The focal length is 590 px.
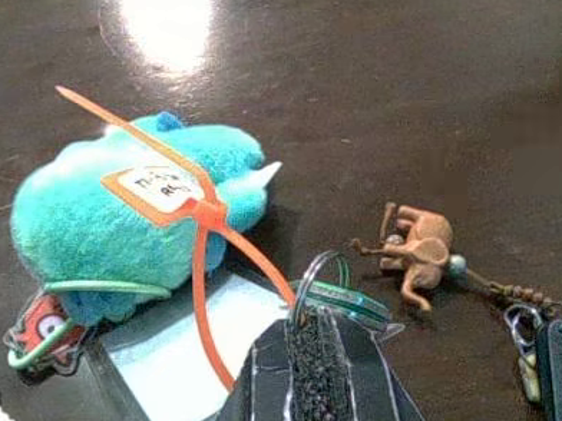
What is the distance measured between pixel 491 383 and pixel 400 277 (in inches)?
1.85

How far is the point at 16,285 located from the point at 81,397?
56 mm

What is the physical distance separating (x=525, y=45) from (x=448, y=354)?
0.525 feet

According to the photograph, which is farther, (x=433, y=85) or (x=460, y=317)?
(x=433, y=85)

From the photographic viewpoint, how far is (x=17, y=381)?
0.191 metres

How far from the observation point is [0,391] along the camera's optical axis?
0.621 feet

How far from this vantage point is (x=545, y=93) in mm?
260

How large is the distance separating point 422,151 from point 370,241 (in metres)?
0.049

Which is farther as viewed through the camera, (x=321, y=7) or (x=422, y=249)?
(x=321, y=7)

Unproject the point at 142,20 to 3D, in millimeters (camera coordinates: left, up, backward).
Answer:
(73, 99, -312)

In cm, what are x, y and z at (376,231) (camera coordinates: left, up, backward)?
(-3.6, -0.8, -22.3)

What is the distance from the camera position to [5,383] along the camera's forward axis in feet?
0.627

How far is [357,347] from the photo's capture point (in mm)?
92

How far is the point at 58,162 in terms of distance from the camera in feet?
0.615

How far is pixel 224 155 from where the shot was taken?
0.213 m

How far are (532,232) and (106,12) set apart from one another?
241mm

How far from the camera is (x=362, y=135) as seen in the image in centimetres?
25.1

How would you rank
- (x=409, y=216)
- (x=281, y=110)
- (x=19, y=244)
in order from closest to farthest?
(x=19, y=244) < (x=409, y=216) < (x=281, y=110)

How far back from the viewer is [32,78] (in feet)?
0.948

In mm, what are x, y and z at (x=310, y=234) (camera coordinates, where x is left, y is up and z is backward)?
(-11, -9, -222)

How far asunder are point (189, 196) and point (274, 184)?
5.8cm

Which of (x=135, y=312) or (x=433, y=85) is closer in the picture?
(x=135, y=312)

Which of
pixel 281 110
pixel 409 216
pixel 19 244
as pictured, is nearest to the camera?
pixel 19 244
